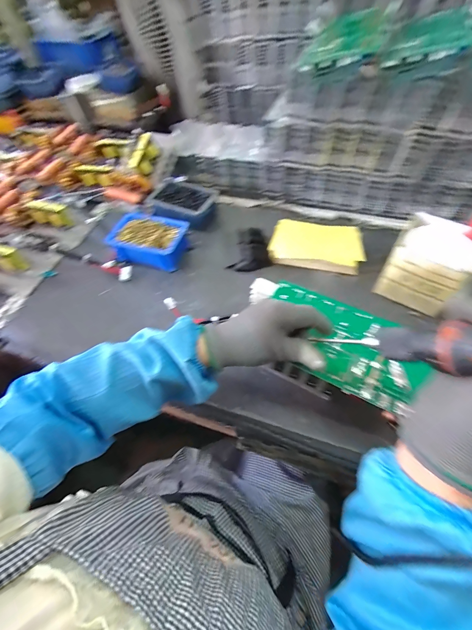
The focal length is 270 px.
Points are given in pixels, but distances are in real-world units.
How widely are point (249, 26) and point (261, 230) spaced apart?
2.205ft

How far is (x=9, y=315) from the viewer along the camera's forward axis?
0.52 m

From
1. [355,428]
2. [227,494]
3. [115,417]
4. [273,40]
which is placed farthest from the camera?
[273,40]

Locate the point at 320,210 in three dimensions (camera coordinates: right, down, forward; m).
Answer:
(0.207, -0.256, 0.669)

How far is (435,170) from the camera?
55.0cm

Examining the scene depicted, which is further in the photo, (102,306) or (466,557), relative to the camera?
(102,306)

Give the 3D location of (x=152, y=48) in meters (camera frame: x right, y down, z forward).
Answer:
(-0.244, -0.779, 0.796)

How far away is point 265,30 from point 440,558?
1.15 meters

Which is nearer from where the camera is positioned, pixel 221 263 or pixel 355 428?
pixel 355 428

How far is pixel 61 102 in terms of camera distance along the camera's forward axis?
2.670 feet

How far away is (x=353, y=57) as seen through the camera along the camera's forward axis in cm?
43.1

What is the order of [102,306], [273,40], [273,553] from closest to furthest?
[273,553]
[102,306]
[273,40]

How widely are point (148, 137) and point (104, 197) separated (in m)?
0.18

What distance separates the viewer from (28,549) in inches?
7.28

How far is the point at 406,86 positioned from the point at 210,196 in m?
0.40

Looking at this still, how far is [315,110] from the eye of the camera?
536mm

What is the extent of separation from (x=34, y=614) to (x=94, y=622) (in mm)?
36

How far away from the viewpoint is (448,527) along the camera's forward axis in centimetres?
18.3

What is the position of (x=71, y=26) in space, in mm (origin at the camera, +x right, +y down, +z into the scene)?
(-794, -1397, 1315)

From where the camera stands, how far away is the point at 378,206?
2.086 feet

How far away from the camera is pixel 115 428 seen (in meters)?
0.30

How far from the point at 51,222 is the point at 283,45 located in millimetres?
794

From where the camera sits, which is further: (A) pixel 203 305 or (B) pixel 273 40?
(B) pixel 273 40
